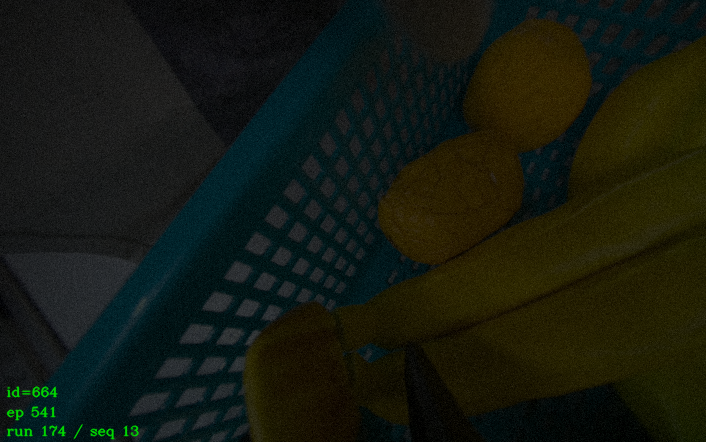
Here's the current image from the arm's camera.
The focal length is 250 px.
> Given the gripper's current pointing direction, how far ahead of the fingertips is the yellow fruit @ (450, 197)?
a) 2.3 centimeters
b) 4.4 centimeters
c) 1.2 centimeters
b) 4.4 centimeters
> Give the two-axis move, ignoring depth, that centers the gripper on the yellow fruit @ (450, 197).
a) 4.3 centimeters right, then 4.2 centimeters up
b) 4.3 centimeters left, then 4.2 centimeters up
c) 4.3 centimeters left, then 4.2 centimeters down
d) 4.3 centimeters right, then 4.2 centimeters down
a) 4.3 centimeters right, then 4.2 centimeters up
